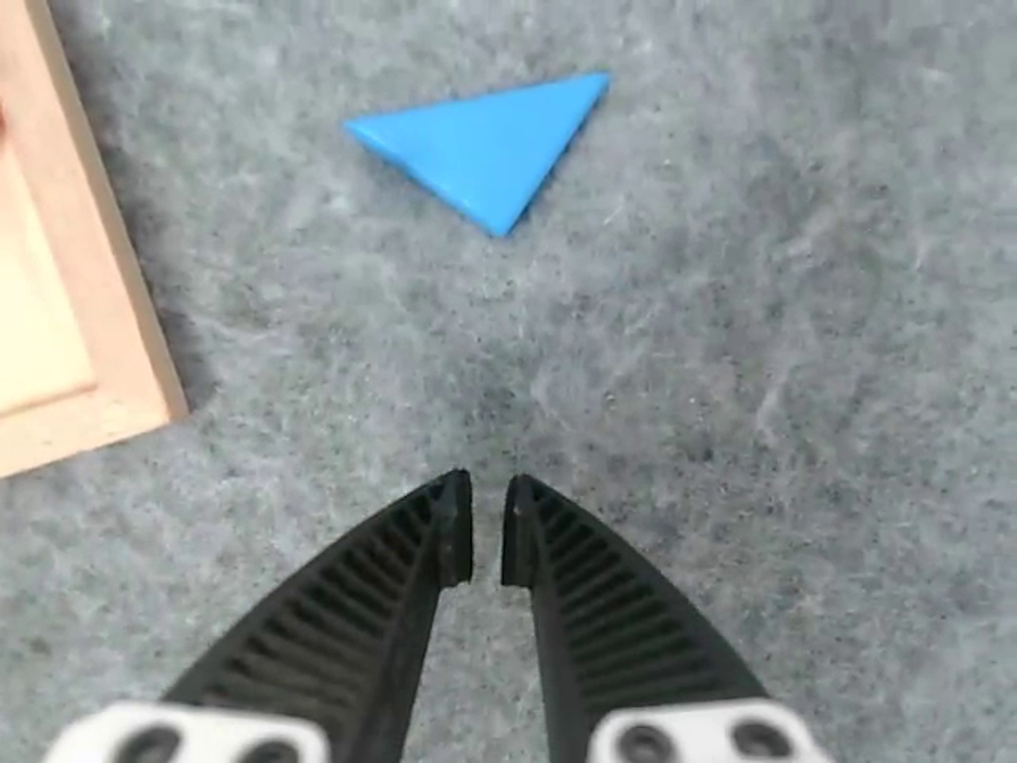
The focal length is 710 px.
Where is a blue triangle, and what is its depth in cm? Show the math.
Pixel: (482, 151)
Edges: (476, 99), (501, 235)
Apparent size = sqrt((501 - 476)^2 + (235 - 99)^2) = 138 px
Physical size ≈ 2.4 cm
Distance from the camera = focal length * physical size / apparent size = 710 * 2.4 / 138 = 12.3 cm
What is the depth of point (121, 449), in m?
0.13
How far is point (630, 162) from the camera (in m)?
0.14
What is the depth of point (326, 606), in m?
0.09
